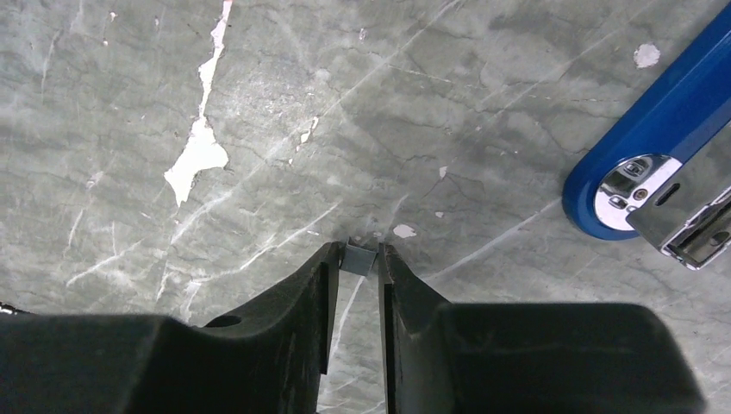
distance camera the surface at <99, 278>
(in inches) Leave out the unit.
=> 6.7
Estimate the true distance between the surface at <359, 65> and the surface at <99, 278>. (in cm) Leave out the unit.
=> 15.4
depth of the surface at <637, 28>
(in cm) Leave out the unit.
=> 10.6
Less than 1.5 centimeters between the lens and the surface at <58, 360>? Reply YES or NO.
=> NO
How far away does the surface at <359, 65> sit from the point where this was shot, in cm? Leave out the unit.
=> 11.6
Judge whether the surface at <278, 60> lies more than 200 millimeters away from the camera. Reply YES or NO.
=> NO
